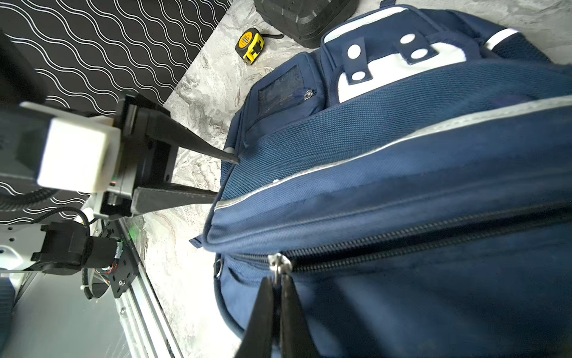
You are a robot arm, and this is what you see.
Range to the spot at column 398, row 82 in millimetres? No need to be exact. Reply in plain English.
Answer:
I'd estimate 153 millimetres.
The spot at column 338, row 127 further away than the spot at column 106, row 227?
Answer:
No.
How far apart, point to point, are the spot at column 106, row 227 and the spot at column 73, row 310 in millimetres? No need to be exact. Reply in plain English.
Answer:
My estimate is 190 millimetres.
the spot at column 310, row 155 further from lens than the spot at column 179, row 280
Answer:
No.
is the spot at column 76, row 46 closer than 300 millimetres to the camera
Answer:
No.
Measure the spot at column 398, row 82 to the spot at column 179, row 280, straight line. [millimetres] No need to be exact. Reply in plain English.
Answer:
About 438 millimetres apart.
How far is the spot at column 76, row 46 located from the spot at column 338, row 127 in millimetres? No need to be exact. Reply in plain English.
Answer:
That's roughly 714 millimetres.
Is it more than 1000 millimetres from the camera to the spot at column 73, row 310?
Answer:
No.
